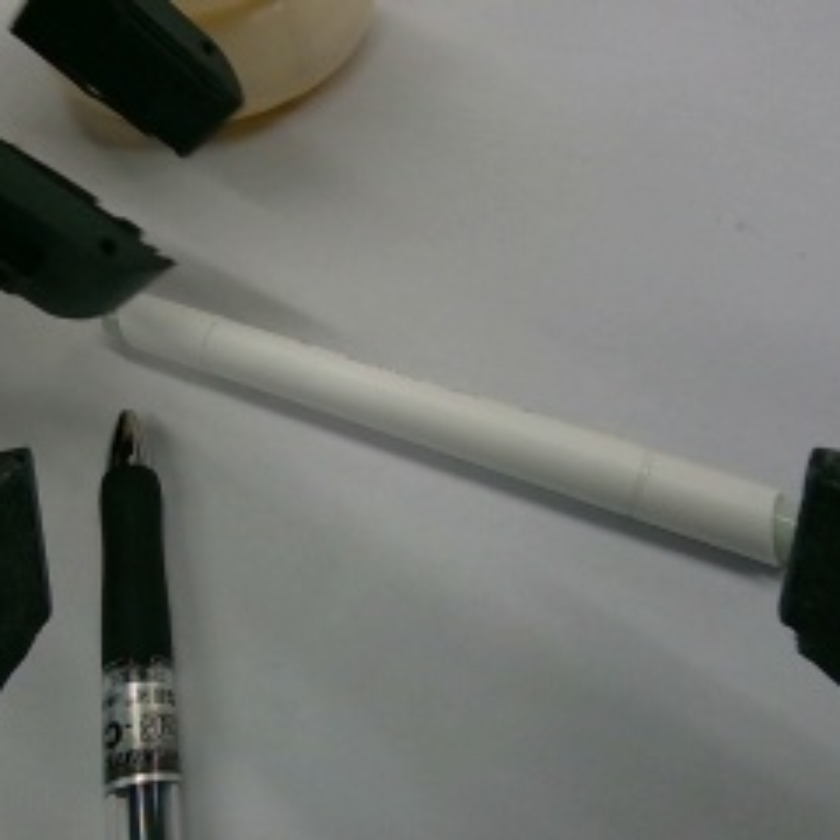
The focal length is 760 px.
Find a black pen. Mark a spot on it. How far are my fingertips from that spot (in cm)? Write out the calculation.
Where the fingertips would meet: at (402, 464), depth ≈ 11.2 cm
Black pen: at (134, 614), depth ≈ 12.8 cm
Forward = object depth − fingertip depth = 12.8 − 11.2 = 1.6 cm
Right of the fingertips ≈ -4.4 cm
Down from the fingertips ≈ 2.6 cm
Distance = √(forward² + right² + down²) = √(1.6² + (-4.4)² + 2.6²) = 5.4 cm
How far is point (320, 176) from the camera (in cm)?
20.4
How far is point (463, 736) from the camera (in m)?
0.12
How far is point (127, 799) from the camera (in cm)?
11.3
